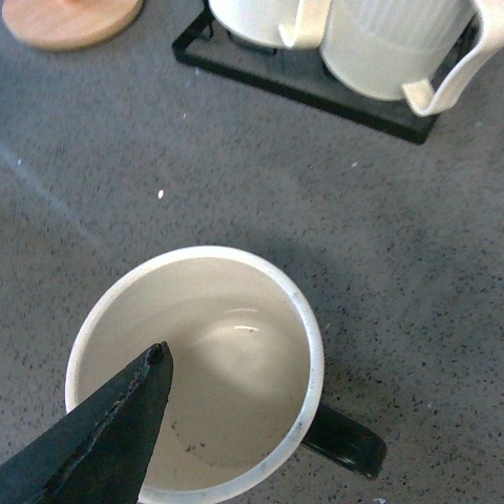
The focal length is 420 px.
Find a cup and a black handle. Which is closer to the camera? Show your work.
Cup: pixel (238, 328), depth ≈ 25.1 cm
Black handle: pixel (337, 438), depth ≈ 16.1 cm
Comparison: 16.1 < 25.1
Closer to the camera: black handle
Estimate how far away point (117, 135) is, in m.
0.33
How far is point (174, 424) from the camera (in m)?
0.23
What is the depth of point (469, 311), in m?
0.25
